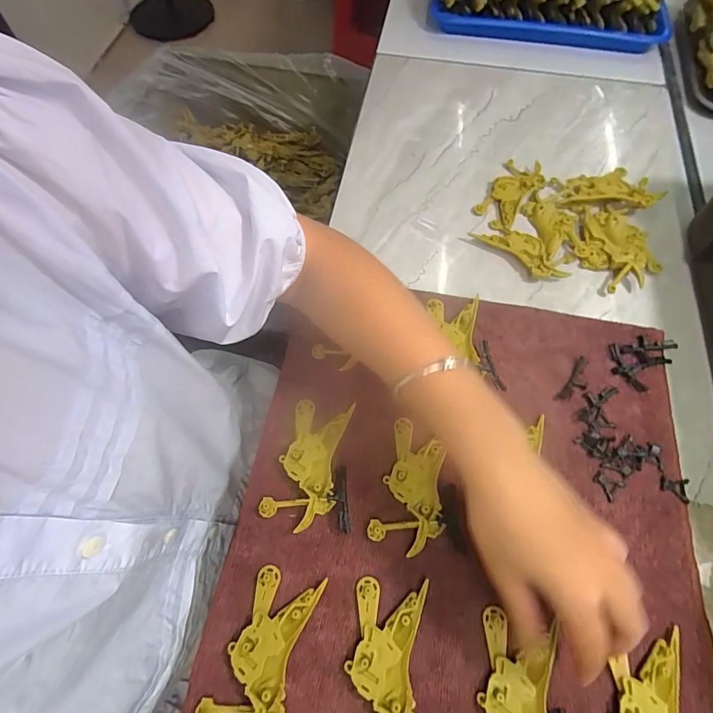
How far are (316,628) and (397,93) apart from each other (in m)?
0.599

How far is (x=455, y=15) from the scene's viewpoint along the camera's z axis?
0.571 metres

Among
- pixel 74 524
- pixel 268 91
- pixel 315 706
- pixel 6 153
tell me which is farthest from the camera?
pixel 268 91

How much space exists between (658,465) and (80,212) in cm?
42.1

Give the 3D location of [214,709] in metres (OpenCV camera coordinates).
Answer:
(-0.091, 0.227, 0.263)

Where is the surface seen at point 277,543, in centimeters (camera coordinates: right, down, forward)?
(-6.0, 14.1, 30.9)

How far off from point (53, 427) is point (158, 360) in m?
0.077

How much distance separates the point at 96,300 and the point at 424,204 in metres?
0.361

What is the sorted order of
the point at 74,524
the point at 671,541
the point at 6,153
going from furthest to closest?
the point at 671,541, the point at 74,524, the point at 6,153

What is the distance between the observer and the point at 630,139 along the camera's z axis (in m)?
0.506

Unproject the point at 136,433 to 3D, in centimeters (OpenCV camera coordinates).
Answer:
(-12.6, 4.4, 23.3)

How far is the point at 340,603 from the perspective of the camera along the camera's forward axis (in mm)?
294

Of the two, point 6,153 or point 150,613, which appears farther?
point 150,613

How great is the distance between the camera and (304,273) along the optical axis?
0.283m

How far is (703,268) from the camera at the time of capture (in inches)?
16.19

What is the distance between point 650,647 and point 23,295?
1.381 feet

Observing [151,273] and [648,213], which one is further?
[648,213]

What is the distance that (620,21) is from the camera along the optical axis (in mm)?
552

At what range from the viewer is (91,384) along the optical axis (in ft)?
0.669

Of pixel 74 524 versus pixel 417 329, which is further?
pixel 417 329

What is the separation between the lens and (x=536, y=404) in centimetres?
35.4

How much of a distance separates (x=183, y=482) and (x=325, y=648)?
0.493ft

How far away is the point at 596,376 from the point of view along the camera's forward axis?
365 mm
